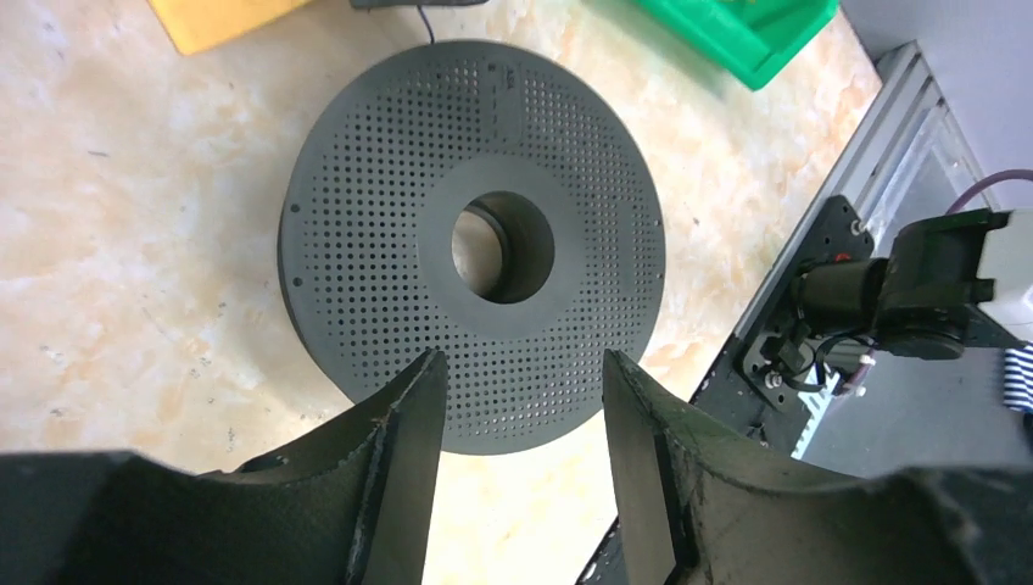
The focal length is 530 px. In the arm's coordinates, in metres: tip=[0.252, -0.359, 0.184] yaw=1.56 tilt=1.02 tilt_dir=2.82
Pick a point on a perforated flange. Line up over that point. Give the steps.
Perforated flange: pixel (464, 122)
Where the gripper would land: (397, 347)
Offset right in the picture ≈ 0.014 m
Offset up in the picture ≈ 0.106 m
Picture right, in the arm's axes = (cos(yaw), sin(yaw)) = (cos(1.56), sin(1.56)) = (0.011, 1.000)
Picture up, in the arm's axes = (-sin(yaw), cos(yaw)) = (-1.000, 0.011)
Move = offset right * picture right + offset up * picture up = 0.014 * (0.011, 1.000) + 0.106 * (-1.000, 0.011) = (-0.106, 0.015) m
Target = tip + move = (0.252, -0.359) + (-0.106, 0.015) = (0.146, -0.344) m
Distance to move = sqrt((-0.106)^2 + 0.015^2) = 0.107 m
Lined up before moving (within 0.02 m)? 0.107 >= 0.02, so no
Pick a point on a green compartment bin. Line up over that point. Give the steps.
Green compartment bin: pixel (750, 33)
Where the gripper would land: (397, 347)
Offset right in the picture ≈ 0.231 m
Offset up in the picture ≈ 0.218 m
Picture right, in the arm's axes = (cos(yaw), sin(yaw)) = (cos(1.56), sin(1.56)) = (0.011, 1.000)
Picture up, in the arm's axes = (-sin(yaw), cos(yaw)) = (-1.000, 0.011)
Move = offset right * picture right + offset up * picture up = 0.231 * (0.011, 1.000) + 0.218 * (-1.000, 0.011) = (-0.215, 0.233) m
Target = tip + move = (0.252, -0.359) + (-0.215, 0.233) = (0.037, -0.126) m
Distance to move = sqrt((-0.215)^2 + 0.233^2) = 0.317 m
Lined up before moving (within 0.02 m)? 0.317 >= 0.02, so no
